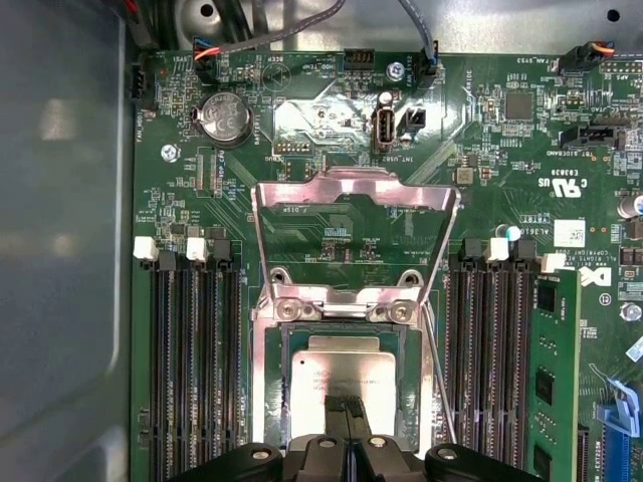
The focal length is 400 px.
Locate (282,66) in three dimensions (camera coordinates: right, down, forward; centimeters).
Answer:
(-1.6, -7.5, 16.6)

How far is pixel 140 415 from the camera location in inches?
6.57

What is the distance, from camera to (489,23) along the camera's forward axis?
0.17 m

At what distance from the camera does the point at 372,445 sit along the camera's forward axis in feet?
0.35

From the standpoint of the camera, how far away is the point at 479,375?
16.3cm

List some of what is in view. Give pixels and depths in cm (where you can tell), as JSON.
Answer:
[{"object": "thin locking lever rod", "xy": [435, 371], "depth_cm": 16.4}, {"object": "cpu cover", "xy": [358, 186]}]

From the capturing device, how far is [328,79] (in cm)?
16.6

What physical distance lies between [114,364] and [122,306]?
0.02 meters

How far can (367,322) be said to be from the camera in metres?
0.16

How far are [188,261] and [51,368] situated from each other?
0.06 m

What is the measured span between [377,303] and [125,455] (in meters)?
0.12

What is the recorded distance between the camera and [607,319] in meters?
0.17

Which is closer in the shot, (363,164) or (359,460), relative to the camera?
(359,460)

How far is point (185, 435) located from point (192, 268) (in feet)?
0.23

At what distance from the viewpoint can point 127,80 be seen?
0.529 feet

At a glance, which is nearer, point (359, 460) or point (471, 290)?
point (359, 460)

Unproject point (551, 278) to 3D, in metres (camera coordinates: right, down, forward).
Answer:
(0.086, 0.012, 0.147)
